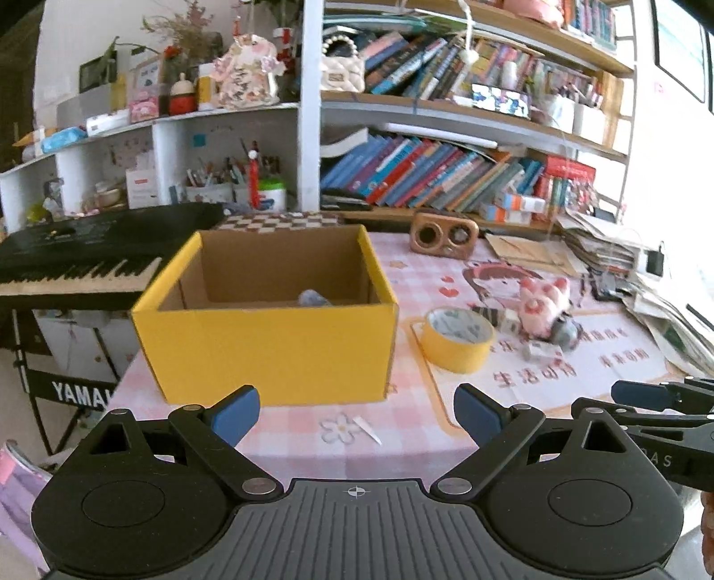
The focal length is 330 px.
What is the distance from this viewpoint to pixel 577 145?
0.788 meters

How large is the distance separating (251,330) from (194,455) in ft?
0.682

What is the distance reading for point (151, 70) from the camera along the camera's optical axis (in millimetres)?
681

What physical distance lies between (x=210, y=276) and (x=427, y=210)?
17.42 inches

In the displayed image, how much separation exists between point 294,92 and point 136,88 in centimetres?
61.2

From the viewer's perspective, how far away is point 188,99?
62.5 cm

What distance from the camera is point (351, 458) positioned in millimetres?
281

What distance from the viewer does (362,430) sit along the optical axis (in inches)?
12.14

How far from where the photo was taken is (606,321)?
498 mm

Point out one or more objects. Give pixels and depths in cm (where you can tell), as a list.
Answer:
- pink toy (542, 312): 41.5 cm
- tape roll (458, 341)
- yellow box (268, 344): 28.0 cm

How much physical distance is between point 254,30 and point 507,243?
916mm

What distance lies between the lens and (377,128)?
76.4 centimetres

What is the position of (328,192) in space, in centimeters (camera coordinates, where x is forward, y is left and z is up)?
(79.7, 7.6, 28.9)

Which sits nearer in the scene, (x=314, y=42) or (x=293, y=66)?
(x=314, y=42)

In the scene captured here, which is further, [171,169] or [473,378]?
[171,169]

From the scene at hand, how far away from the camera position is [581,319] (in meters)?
0.503

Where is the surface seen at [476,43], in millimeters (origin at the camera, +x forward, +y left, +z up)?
(617, -306, 686)

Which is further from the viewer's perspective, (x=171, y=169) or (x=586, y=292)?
(x=171, y=169)
